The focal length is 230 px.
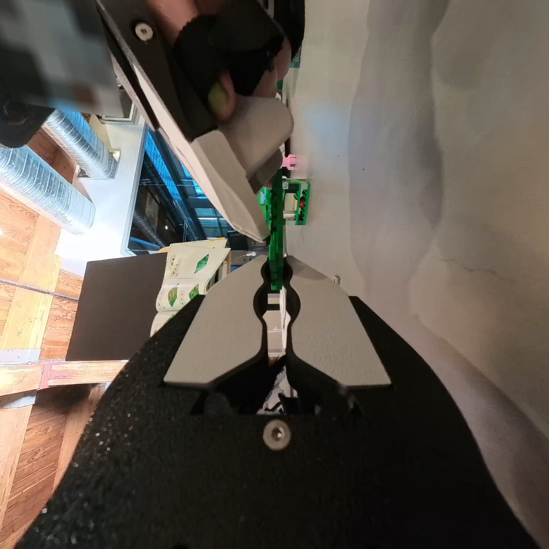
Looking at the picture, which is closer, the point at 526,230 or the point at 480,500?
the point at 480,500

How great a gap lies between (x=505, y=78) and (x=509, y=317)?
0.078m

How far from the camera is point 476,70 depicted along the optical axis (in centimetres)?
8.5

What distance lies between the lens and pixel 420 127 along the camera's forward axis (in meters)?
0.114

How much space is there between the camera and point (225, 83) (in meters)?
0.100

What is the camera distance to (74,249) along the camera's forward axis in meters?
2.766

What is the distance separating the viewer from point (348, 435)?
0.049 m

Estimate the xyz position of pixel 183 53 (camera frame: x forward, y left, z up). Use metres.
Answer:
(0.095, 0.038, 0.091)

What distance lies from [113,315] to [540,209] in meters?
0.769

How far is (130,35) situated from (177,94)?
0.022m

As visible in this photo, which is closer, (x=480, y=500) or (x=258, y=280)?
(x=480, y=500)

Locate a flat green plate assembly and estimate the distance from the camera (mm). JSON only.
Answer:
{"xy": [275, 226], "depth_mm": 120}

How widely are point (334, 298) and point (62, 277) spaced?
4285 millimetres

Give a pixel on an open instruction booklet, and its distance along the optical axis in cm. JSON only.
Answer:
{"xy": [190, 276], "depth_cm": 57.3}

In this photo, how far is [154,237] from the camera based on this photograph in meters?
4.479

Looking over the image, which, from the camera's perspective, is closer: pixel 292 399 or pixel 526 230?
pixel 526 230

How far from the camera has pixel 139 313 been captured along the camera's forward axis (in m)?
0.609

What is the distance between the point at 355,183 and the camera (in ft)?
0.611

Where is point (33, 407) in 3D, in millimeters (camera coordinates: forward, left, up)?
(2749, 2872, -1592)
